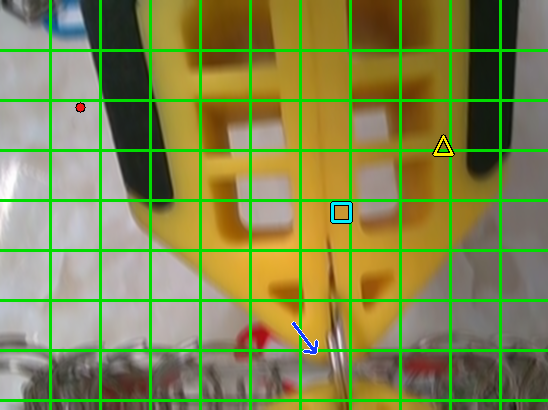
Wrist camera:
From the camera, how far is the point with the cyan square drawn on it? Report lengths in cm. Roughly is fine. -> 8 centimeters
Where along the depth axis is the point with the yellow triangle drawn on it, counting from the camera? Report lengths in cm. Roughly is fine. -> 8 centimeters
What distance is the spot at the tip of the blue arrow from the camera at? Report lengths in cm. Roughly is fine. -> 9 centimeters
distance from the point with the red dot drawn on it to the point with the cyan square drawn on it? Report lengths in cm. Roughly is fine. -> 24 centimeters
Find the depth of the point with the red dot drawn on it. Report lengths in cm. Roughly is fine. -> 29 centimeters
